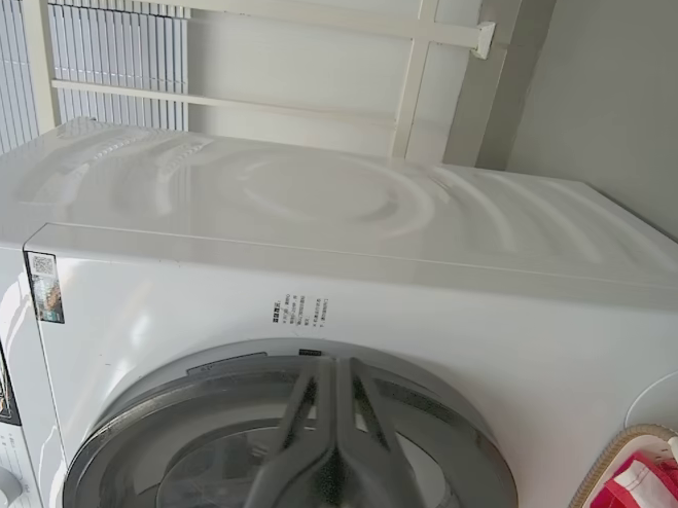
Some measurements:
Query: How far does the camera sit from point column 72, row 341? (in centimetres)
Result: 44.6cm.
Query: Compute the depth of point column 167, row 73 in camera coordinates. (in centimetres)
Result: 137.3cm.
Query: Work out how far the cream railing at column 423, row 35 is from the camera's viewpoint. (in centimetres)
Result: 126.6cm.
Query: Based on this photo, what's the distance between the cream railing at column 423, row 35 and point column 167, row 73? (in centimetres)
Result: 65.2cm.
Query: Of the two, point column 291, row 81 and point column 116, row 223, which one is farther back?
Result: Point column 291, row 81.
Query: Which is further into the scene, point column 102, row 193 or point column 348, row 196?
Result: Point column 348, row 196.
